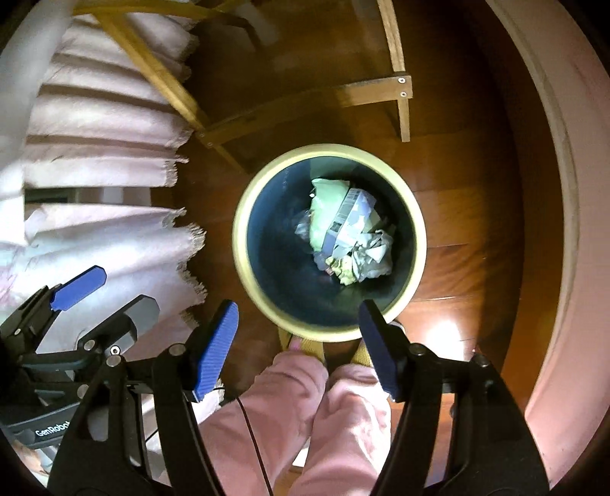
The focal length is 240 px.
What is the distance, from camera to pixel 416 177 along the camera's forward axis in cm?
48.0

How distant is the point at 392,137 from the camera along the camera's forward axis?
481 mm

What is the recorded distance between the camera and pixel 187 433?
4.4 cm

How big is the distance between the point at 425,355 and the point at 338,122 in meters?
0.571

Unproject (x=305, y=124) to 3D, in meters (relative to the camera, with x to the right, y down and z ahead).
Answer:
(0.009, -0.320, 0.556)

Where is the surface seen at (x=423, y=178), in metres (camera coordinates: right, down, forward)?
(0.280, -0.158, 0.473)

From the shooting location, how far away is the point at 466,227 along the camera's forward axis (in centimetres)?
44.9

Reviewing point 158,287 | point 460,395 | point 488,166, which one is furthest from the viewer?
point 158,287

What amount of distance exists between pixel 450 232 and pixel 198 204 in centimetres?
73.5

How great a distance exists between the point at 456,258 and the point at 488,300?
0.155 metres

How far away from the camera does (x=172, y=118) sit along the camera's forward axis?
1.840 ft

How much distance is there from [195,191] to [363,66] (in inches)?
25.31

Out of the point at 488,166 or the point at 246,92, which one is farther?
the point at 246,92

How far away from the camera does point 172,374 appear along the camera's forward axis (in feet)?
0.213

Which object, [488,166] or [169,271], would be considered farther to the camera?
[169,271]

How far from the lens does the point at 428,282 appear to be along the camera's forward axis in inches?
19.95

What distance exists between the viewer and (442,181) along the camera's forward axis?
0.455m

